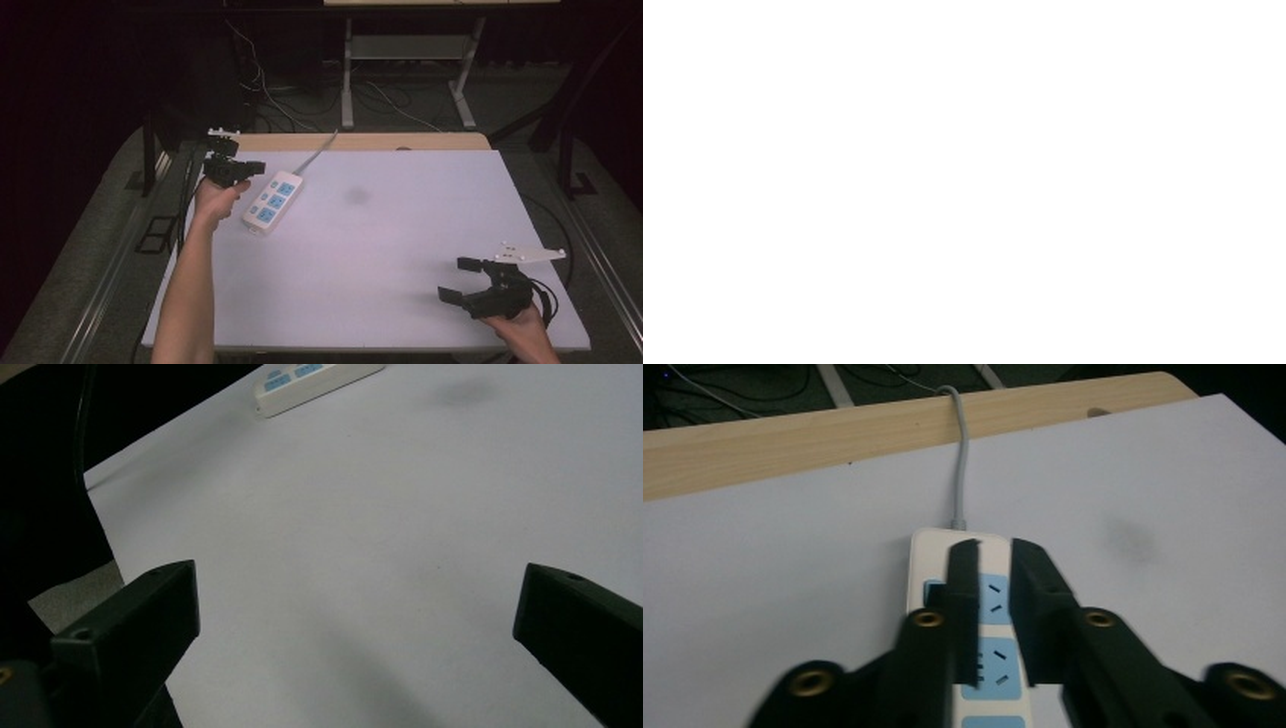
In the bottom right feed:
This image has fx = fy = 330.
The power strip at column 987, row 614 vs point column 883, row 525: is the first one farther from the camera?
No
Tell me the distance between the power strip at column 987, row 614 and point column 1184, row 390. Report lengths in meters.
0.57
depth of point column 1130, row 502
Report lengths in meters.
0.33
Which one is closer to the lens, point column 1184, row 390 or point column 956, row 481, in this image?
point column 956, row 481
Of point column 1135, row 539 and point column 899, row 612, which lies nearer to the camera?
point column 899, row 612
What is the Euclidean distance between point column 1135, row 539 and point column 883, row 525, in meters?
0.23
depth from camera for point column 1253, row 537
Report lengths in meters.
0.35
